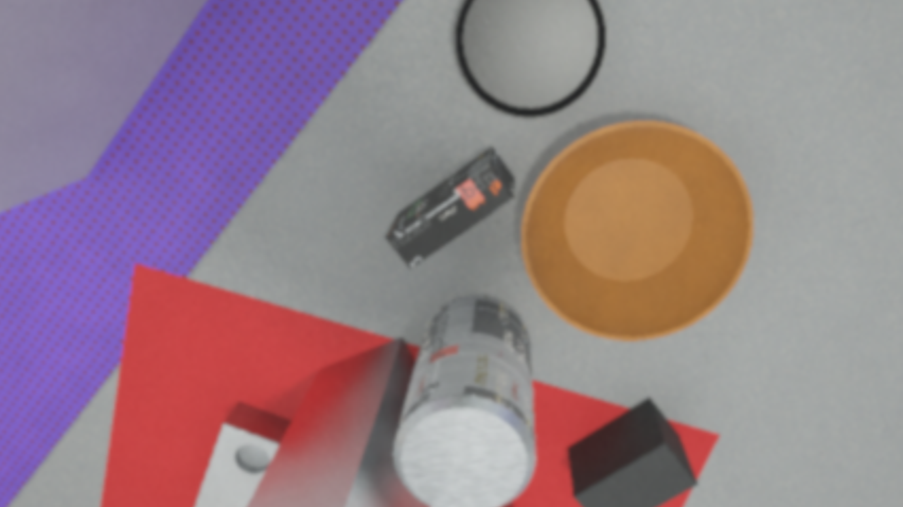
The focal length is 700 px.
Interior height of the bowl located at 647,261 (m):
0.029
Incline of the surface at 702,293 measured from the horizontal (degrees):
56
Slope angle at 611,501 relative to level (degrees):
0
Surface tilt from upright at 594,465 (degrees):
0
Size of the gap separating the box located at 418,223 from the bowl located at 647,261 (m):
0.008
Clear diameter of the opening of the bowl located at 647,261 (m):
0.119
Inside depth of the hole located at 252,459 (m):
0.007
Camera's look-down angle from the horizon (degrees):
70
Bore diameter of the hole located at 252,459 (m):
0.022
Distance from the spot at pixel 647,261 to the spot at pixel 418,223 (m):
0.140
